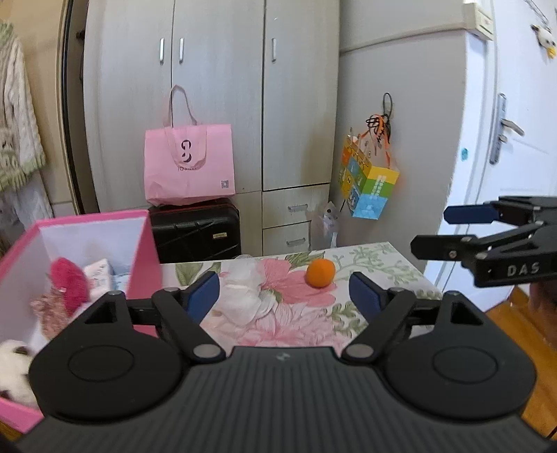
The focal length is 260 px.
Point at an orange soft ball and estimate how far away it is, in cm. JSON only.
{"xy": [320, 273], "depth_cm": 35.7}
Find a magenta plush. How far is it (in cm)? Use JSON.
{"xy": [70, 284], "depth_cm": 21.6}
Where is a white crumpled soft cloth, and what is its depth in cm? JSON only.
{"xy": [245, 296], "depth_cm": 29.4}
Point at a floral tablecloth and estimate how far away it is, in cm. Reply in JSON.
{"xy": [299, 323], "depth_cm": 30.3}
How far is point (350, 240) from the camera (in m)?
1.120
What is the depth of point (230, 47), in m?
0.808
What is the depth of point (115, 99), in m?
0.726
